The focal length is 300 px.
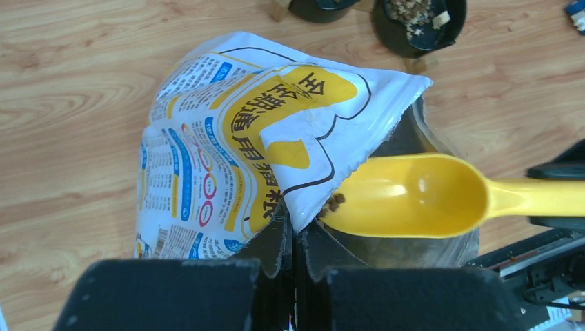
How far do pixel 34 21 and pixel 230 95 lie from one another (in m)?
0.36

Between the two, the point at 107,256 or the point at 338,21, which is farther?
the point at 338,21

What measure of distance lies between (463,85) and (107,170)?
0.54 metres

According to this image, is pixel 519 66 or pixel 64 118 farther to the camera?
pixel 519 66

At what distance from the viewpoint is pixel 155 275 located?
0.03 m

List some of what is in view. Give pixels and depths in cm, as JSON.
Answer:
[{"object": "scoop bowl", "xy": [414, 196], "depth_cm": 21.4}]

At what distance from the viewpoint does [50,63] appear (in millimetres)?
359

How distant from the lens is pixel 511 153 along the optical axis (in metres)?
0.50

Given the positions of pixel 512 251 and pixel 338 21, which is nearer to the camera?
pixel 338 21

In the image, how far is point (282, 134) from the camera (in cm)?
13.1

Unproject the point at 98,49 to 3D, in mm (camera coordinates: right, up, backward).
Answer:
(-250, 149, -369)

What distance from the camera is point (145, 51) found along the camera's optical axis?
0.38m

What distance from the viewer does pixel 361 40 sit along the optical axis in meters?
0.44

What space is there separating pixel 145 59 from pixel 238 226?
0.32m

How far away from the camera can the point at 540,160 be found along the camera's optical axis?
1.670ft

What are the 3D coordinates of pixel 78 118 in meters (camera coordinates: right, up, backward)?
(-0.273, 0.063, -0.366)

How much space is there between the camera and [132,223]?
1.252 feet

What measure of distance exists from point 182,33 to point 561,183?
1.373 ft
